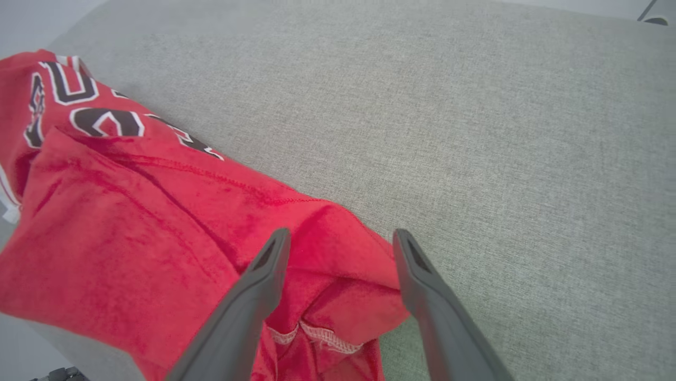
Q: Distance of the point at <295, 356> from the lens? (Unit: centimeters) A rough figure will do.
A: 14 cm
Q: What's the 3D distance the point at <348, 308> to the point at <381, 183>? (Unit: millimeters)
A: 85 mm
